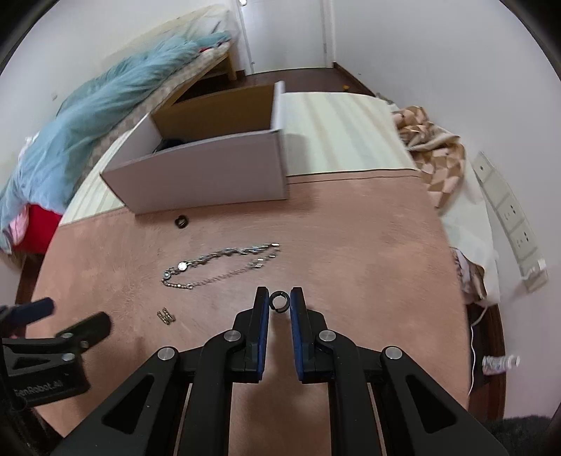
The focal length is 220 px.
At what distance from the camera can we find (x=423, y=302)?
0.422 feet

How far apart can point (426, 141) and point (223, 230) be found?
718mm

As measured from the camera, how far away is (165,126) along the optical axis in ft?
0.762

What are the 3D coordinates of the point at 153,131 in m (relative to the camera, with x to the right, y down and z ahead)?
(-0.166, -0.141, 0.226)

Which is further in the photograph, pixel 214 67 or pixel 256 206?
pixel 214 67

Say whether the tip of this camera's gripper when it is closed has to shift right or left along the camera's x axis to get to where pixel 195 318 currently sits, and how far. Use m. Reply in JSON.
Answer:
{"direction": "left", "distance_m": 0.063}

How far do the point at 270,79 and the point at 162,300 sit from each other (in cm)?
214.6

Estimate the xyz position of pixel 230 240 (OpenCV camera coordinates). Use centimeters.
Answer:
(-4.0, 0.2, 17.6)

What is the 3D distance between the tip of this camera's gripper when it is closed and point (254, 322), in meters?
0.046

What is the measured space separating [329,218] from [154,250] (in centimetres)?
16.2

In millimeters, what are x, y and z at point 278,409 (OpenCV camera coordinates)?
(0, 108, 105)

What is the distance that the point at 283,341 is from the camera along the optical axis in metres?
0.130

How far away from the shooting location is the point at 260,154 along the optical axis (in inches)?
5.88

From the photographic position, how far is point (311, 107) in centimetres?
29.2

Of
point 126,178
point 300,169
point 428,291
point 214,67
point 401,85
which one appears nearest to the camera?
point 428,291

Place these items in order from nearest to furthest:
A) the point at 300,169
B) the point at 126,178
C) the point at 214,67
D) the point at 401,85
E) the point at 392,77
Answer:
the point at 126,178 → the point at 300,169 → the point at 401,85 → the point at 392,77 → the point at 214,67

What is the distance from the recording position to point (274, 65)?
176.2cm

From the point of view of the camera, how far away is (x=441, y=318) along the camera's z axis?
11.9 cm

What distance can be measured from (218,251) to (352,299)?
0.109 meters

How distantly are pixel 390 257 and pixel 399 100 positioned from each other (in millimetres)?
1176

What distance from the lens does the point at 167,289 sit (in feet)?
0.520

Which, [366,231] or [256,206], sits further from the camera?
[256,206]

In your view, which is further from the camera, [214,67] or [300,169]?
[214,67]

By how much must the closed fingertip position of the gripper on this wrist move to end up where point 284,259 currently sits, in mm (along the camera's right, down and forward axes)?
(3, -20, 32)

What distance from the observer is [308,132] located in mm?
250

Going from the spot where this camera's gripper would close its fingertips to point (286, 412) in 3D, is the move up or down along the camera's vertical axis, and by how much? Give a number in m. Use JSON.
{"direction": "down", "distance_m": 0.073}
